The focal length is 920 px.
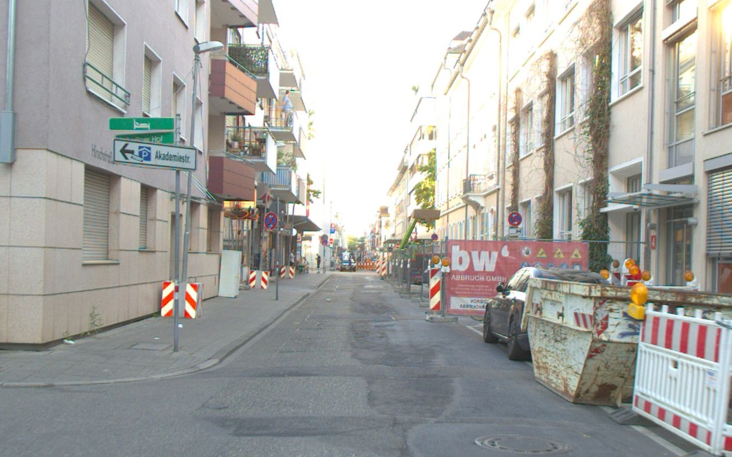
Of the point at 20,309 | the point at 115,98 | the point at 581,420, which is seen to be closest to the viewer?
the point at 581,420

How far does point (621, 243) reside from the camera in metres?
26.0

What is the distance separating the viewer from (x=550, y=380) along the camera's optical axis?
36.8 feet

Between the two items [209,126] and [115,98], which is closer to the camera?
[115,98]

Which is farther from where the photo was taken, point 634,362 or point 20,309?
point 20,309

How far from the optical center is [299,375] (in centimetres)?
1192

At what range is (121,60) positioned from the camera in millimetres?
17669

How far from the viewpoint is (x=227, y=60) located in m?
31.2

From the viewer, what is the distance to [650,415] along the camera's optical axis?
8.49m

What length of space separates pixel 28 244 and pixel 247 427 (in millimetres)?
6621

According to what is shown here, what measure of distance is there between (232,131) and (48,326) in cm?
2178

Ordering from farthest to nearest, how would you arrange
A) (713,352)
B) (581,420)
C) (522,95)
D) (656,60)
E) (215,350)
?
(522,95), (656,60), (215,350), (581,420), (713,352)

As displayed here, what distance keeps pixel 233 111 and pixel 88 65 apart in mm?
15627

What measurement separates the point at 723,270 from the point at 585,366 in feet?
33.0

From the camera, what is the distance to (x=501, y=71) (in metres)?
45.8

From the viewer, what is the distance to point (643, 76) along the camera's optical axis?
23191 mm

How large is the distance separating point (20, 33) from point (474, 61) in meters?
45.0

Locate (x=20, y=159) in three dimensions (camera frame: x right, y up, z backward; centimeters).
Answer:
(-497, 95, -1332)

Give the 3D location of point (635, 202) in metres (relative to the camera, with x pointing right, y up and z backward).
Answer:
(6.37, 0.57, -21.86)

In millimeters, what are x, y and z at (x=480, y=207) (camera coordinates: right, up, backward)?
(6432, 1139, -52011)

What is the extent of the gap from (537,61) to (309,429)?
27911 millimetres

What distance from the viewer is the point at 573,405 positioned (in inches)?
384

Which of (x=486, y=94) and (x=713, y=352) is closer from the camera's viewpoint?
(x=713, y=352)
